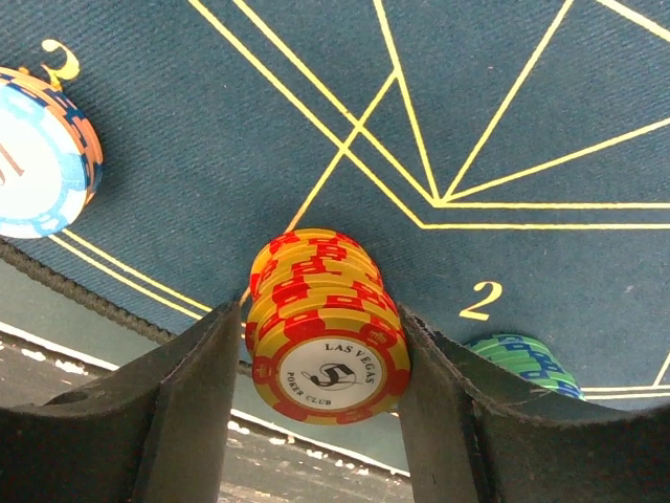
**How far does the point at (36, 206) lie from the point of view of this shot? No need to be exact.**
11 centimetres

**Is the point at (406, 428) nearer the camera than the point at (398, 293), or is it the reverse?**
The point at (406, 428)

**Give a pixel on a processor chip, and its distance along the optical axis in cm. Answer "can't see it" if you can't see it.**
can't see it

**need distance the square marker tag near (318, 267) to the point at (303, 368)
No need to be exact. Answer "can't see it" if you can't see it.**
can't see it

**From this vantage point, how far off is the green chip near (525, 362)? No need to be exact. Answer "can't see it" if you can't see it.**
15 centimetres

